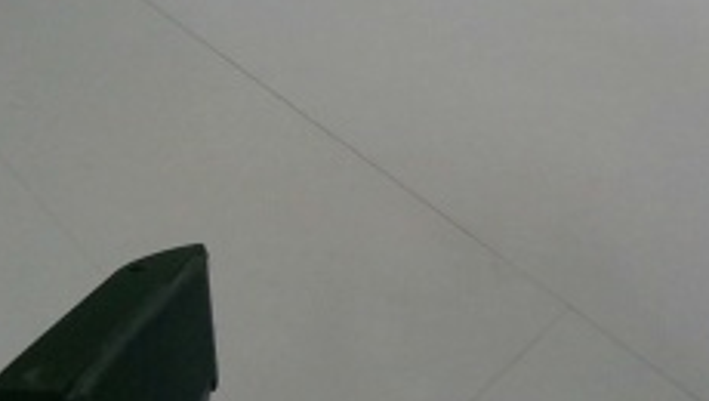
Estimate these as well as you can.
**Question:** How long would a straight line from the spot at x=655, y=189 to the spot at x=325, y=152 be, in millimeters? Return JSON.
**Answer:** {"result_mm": 117}

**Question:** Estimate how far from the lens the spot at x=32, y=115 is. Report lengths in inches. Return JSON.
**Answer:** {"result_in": 10.6}

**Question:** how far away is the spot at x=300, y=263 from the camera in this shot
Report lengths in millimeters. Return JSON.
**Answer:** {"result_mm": 213}

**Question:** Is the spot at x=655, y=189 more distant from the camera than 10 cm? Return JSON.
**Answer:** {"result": true}

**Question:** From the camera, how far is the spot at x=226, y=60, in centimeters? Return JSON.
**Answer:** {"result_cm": 28.8}

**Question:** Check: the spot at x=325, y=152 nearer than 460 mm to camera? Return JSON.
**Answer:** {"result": true}

